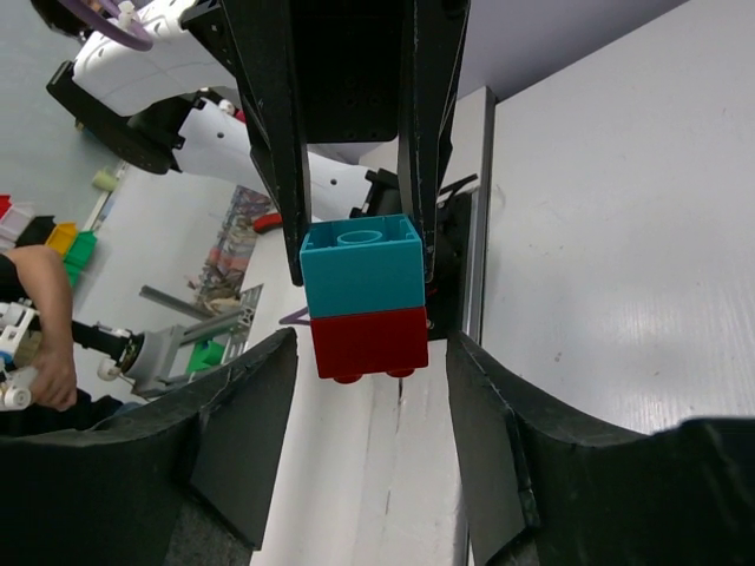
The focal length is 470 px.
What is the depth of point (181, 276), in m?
2.278
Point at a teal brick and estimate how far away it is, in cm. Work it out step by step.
Pixel: (360, 269)
Opposite edges: (302, 272), (421, 259)
Apparent size = sqrt((421 - 302)**2 + (272 - 259)**2) = 120 px
Actual size ~ 3.1 cm
Distance from the camera = focal length * actual size / apparent size = 470 * 3.1 / 120 = 12.1 cm
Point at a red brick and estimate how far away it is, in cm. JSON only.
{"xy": [369, 340], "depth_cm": 12.8}
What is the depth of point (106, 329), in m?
1.027
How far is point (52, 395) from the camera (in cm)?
85.3
